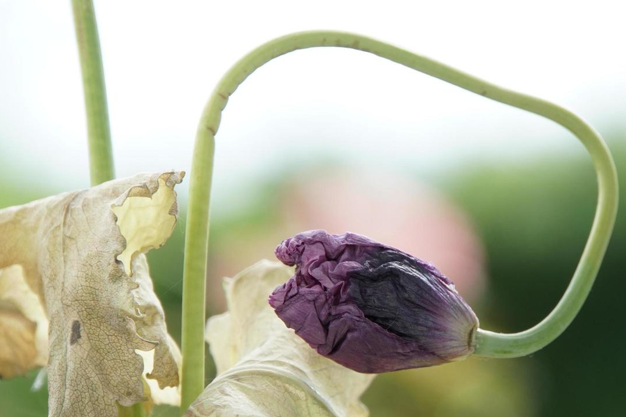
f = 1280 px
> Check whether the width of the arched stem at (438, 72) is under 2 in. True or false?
false
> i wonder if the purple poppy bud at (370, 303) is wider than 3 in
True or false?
false
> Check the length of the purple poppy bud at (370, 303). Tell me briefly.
Roughly 1.8 in at its longest.
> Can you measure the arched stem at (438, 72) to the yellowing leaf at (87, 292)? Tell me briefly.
Best guess: 3.7 in.
